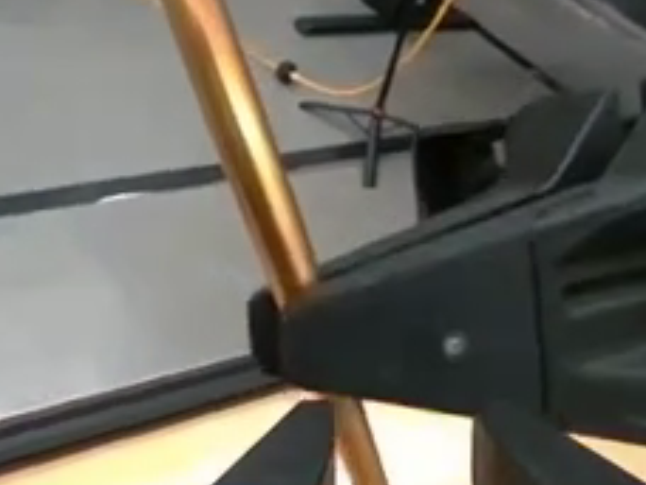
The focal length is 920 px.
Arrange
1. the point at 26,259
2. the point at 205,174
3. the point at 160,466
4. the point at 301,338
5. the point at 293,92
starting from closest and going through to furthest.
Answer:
the point at 301,338, the point at 160,466, the point at 26,259, the point at 205,174, the point at 293,92

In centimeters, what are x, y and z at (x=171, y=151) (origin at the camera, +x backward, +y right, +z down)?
(-231.9, -38.2, -22.6)

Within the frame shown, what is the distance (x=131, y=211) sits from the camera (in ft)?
6.79

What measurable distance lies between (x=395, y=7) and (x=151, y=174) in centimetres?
153.0

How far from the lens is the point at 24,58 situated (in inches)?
97.86

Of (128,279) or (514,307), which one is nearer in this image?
(514,307)

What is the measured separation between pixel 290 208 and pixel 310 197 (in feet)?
7.49

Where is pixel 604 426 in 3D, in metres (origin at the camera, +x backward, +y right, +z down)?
(-0.132, 0.041, 0.027)

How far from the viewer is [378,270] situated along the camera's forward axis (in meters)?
0.13

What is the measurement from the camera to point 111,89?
8.142 ft

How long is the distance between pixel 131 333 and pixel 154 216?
15.52 inches

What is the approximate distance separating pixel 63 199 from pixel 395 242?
198.4cm

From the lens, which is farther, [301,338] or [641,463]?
[641,463]

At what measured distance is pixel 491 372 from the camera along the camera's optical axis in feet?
0.42

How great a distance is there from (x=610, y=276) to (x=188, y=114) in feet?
7.97

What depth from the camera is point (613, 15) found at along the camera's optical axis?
4134mm

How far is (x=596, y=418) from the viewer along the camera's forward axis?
0.13m

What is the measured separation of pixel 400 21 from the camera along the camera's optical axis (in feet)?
10.94

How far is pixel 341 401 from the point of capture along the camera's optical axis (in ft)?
0.45

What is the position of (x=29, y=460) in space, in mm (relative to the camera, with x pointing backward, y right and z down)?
(-467, -151, 112)

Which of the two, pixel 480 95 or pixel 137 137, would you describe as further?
pixel 480 95

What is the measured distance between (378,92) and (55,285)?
1462mm

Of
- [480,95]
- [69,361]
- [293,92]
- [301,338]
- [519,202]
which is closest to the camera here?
[301,338]
